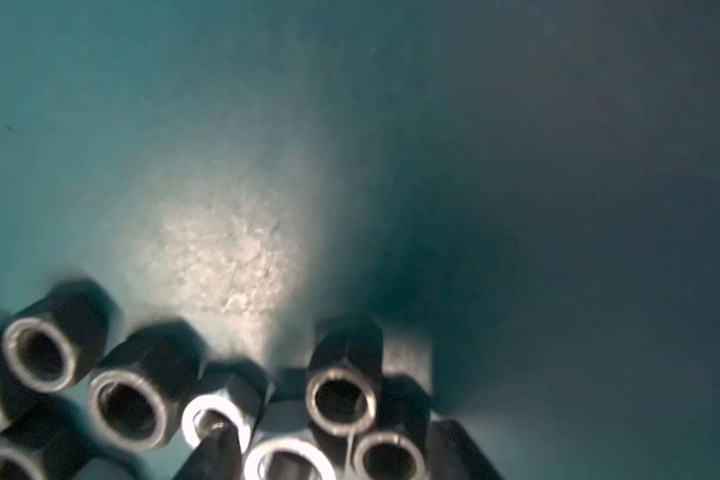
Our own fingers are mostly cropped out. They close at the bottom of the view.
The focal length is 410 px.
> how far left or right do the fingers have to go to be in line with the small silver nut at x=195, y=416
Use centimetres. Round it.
4 cm to the left.
